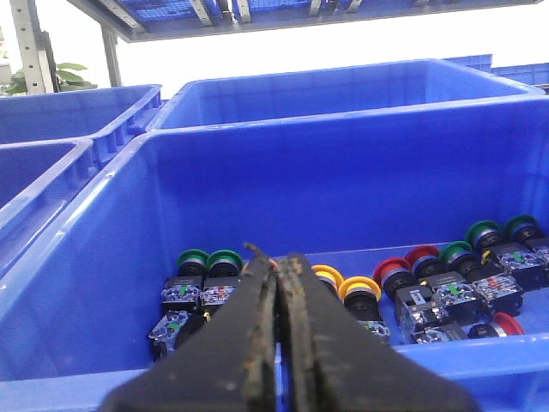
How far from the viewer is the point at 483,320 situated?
370mm

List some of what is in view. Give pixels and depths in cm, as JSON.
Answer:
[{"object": "crate", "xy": [112, 215], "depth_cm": 31.0}]

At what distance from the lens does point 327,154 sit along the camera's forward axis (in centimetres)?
43.1

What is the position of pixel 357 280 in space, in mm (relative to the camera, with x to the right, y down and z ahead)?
(75, 84, 385)

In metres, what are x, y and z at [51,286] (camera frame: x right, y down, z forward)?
(-0.116, 0.051, 0.221)

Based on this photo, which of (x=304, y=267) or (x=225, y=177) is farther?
(x=225, y=177)

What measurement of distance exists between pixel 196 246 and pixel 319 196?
145 millimetres

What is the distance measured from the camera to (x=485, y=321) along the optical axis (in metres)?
0.37

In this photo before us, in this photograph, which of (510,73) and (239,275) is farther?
(510,73)

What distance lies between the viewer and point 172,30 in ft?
5.52

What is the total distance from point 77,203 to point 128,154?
0.10 meters

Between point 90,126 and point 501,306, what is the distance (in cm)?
65.8

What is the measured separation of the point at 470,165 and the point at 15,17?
1.07 metres

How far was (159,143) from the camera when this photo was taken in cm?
41.8

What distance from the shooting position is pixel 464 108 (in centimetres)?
42.0

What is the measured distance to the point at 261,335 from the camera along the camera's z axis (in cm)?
7.1

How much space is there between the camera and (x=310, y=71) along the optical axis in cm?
68.0

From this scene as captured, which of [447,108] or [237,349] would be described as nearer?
[237,349]
